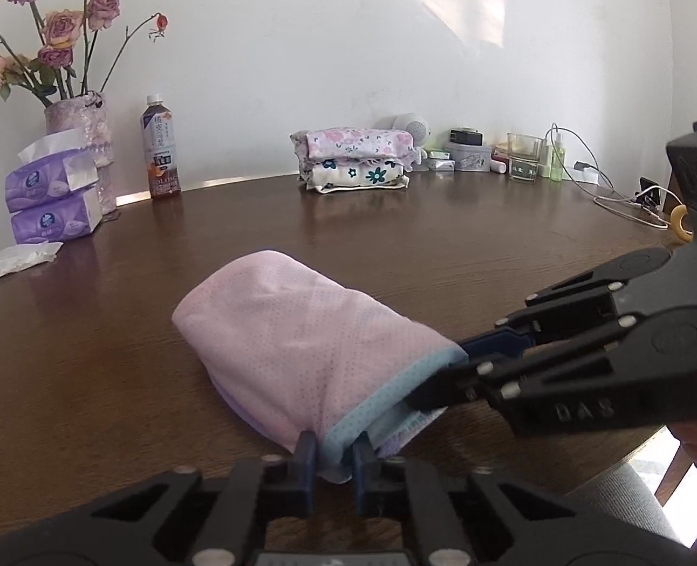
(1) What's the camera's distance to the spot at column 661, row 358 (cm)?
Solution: 9.3 cm
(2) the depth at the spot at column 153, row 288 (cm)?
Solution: 34.4 cm
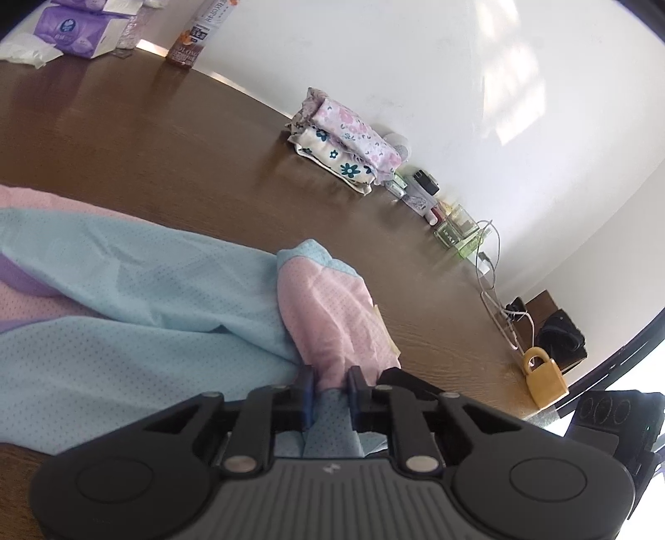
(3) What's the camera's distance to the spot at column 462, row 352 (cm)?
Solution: 39.7 cm
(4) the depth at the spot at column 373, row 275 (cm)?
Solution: 34.9 cm
